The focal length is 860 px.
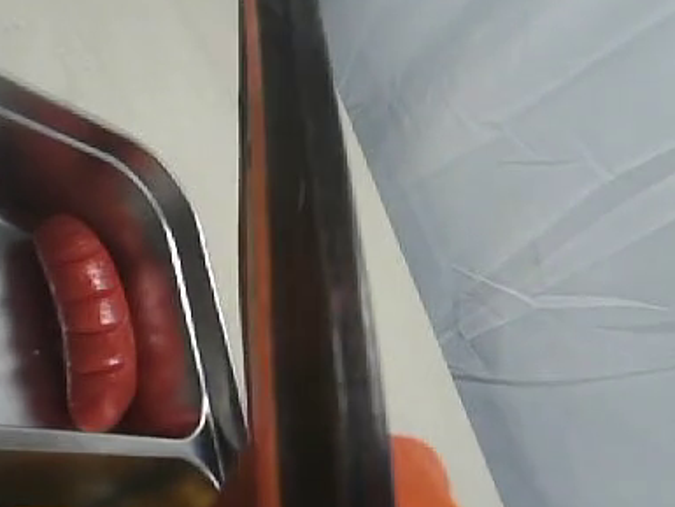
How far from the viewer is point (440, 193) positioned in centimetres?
79.9

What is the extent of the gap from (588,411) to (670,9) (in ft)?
1.07

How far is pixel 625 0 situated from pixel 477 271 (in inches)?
9.91

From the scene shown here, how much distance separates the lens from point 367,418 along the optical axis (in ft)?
0.26

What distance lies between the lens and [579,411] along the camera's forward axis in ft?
2.34

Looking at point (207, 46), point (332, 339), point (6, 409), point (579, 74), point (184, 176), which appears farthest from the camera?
point (579, 74)

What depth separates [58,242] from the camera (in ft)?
1.16

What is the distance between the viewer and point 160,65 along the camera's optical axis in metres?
0.54

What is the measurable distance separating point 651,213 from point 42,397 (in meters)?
0.52

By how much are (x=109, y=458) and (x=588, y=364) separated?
0.51 metres

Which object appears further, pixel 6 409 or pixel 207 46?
pixel 207 46

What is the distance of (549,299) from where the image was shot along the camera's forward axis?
0.74 meters

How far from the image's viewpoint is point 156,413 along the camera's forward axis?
34.0cm

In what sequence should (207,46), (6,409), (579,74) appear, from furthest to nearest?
(579,74) → (207,46) → (6,409)

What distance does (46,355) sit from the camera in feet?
1.14

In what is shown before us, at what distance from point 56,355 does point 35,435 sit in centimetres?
9.3

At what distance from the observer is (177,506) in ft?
1.04

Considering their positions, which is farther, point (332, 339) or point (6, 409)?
point (6, 409)

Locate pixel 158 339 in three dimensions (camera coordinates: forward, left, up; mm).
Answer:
(352, 73, -35)

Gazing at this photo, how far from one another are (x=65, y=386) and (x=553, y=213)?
499mm

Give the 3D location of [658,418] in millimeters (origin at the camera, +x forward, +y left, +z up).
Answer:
(679, -250, -129)

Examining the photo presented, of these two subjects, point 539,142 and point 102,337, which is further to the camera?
point 539,142

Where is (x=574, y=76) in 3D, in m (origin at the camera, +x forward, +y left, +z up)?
(0.735, -0.198, 0.148)
